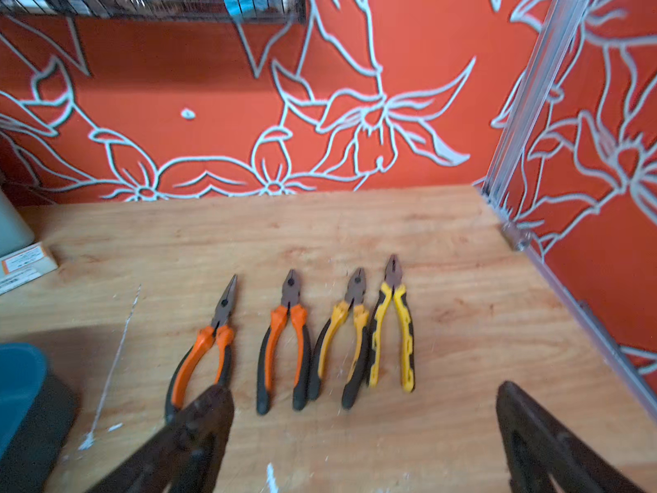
**In which lateral direction, left or right, does the yellow-handled pliers at (392, 288) sit relative to the gripper? Format: JSON**
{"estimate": "right"}

**Robot self-check: advance 100 millimetres in gripper direction; still short of the yellow-handled pliers at (392, 288)? Format: JSON**
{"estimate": true}

